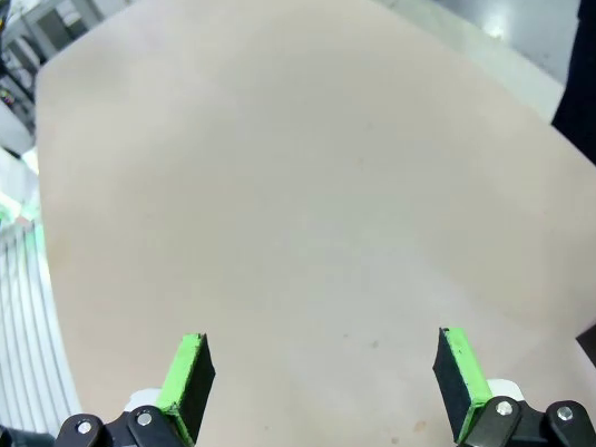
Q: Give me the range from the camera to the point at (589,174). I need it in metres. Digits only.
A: 0.356
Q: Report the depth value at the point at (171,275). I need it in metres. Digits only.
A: 0.413
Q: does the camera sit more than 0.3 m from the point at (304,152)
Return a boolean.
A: true
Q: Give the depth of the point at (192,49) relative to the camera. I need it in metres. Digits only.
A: 0.624
